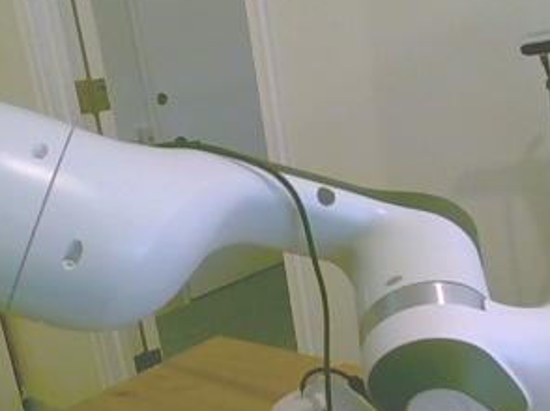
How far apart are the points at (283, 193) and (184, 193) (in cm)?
9.9
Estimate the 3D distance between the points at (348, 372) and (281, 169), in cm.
16.9
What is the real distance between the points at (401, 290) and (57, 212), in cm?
22.1
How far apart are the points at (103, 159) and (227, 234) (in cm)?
11.7
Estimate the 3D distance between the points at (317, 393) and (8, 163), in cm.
30.5
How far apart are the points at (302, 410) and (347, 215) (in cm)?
16.2
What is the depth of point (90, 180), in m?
0.376
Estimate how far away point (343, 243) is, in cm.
53.9
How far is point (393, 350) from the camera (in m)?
0.458
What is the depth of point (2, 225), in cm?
35.5
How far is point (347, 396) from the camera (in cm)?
57.7
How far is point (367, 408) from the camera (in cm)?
58.1
